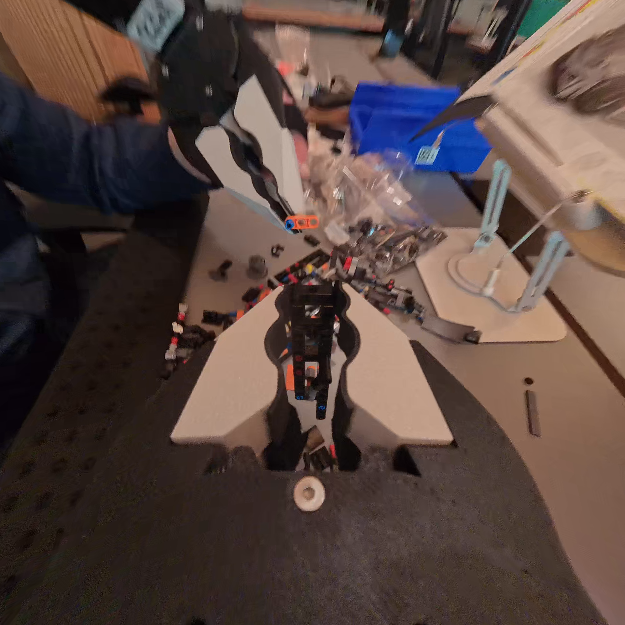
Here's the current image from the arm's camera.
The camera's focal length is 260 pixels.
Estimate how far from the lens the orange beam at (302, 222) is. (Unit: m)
0.178 m

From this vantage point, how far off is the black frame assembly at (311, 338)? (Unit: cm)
15.3 cm

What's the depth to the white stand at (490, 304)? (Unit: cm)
35.9 cm

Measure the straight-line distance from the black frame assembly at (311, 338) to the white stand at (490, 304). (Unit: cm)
32.1 cm

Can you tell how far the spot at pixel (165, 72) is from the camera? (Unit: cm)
18.9 cm

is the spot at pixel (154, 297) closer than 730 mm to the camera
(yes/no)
yes

